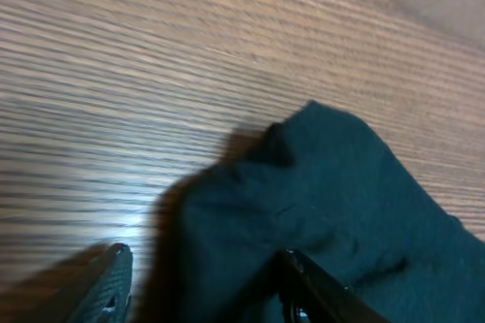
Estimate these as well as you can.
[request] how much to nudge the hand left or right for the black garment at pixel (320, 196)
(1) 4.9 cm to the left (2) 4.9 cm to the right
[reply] 2
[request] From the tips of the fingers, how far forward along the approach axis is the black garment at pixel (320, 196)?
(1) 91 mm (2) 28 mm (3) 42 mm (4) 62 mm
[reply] 3
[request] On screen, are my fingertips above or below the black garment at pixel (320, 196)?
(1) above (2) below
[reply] 2
